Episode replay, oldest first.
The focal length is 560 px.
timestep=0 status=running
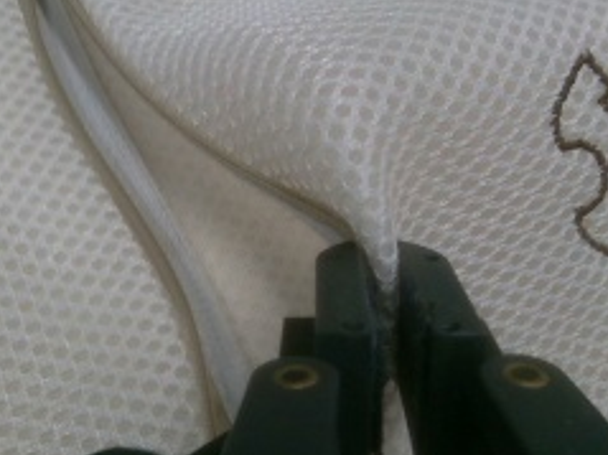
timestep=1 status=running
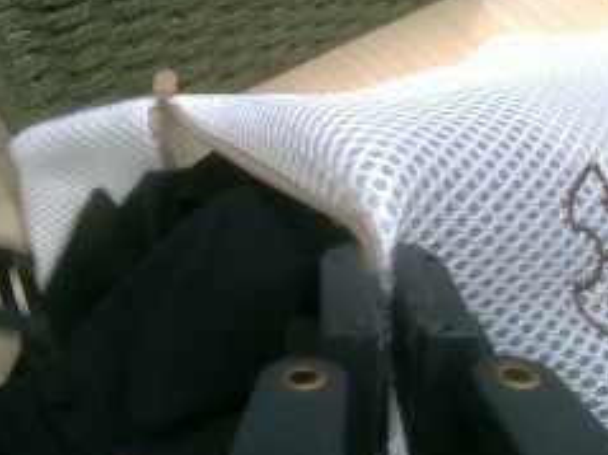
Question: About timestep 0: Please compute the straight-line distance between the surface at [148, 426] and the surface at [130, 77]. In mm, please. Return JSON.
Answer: {"answer_mm": 88}

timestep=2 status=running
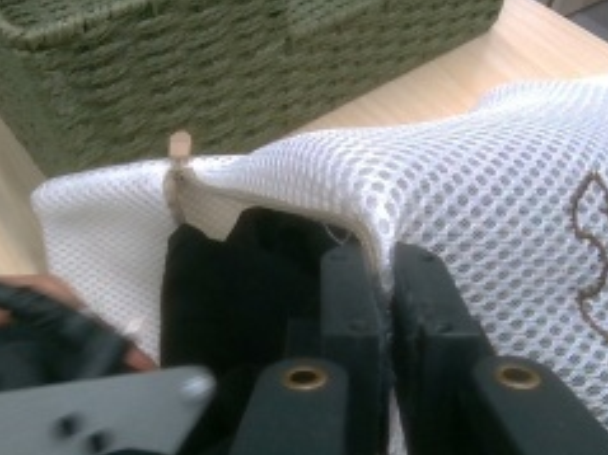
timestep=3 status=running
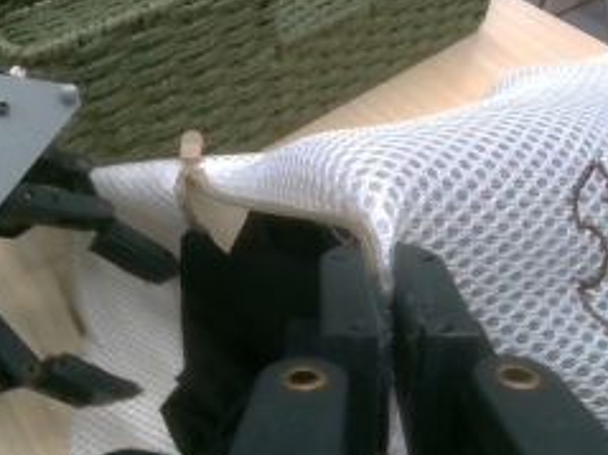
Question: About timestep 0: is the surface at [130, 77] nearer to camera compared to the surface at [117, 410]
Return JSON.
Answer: {"answer": false}

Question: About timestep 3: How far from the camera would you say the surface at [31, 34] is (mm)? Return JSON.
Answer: {"answer_mm": 451}

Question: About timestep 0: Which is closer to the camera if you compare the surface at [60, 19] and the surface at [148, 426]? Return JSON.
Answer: {"answer": "surface at [148, 426]"}

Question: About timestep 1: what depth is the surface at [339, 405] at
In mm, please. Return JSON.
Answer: {"answer_mm": 63}

